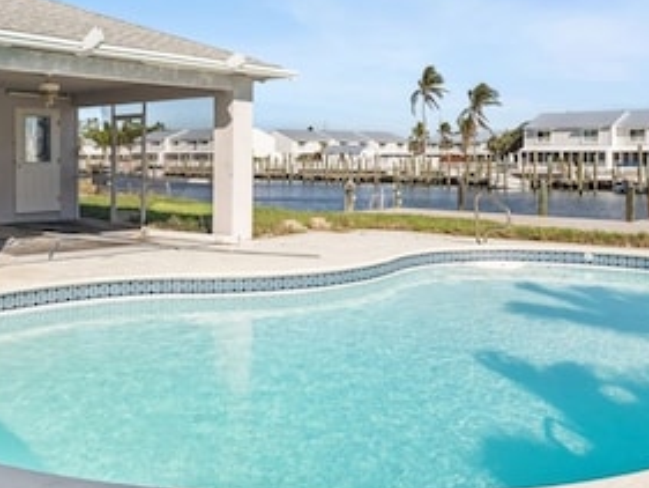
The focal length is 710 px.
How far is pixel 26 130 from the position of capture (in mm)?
12922

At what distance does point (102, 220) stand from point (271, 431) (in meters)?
10.0

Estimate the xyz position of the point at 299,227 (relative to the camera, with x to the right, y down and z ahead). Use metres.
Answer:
(-0.53, -0.34, 13.38)

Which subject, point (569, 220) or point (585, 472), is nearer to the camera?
point (585, 472)

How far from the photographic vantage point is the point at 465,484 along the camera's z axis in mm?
4293

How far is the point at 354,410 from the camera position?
5324 millimetres

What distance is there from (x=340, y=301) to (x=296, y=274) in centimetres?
60

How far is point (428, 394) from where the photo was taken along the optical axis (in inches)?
228

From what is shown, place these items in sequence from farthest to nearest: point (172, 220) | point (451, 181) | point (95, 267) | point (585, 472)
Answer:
point (451, 181), point (172, 220), point (95, 267), point (585, 472)

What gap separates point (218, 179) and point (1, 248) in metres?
3.47

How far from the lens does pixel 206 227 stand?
12.7m

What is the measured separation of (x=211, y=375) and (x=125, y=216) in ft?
29.9

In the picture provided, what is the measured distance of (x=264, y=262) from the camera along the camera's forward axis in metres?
9.28

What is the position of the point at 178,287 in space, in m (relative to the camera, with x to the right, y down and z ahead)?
(-1.69, 0.49, 8.07)

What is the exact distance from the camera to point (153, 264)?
8768mm

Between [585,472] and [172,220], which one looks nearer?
[585,472]

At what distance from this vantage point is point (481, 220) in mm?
14629

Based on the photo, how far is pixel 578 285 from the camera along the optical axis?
401 inches

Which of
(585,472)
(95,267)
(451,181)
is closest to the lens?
(585,472)

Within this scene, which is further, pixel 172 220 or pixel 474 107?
pixel 474 107

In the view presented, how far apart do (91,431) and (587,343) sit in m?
4.95

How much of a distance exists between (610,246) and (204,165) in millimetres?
59824

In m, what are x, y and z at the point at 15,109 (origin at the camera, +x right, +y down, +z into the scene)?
(-5.94, -2.54, 12.71)
